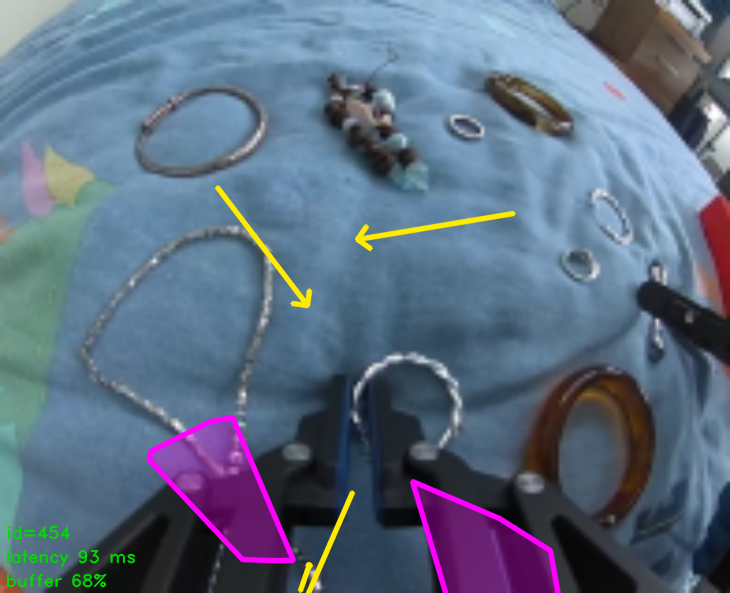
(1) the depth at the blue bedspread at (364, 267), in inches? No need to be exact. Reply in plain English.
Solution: I'd estimate 5 in.
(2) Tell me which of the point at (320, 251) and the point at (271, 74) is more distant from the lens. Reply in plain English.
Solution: The point at (271, 74) is deeper.
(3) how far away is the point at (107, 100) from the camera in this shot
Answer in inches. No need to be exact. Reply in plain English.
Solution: Close to 6 in.
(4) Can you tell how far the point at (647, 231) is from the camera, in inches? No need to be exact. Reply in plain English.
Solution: It's 7 in away.
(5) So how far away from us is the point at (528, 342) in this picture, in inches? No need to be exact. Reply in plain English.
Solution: It's roughly 5 in from the lens.
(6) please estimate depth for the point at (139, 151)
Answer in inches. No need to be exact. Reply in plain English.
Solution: Its depth is about 5 in.
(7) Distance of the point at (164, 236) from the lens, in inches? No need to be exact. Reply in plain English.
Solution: Somewhere near 5 in.
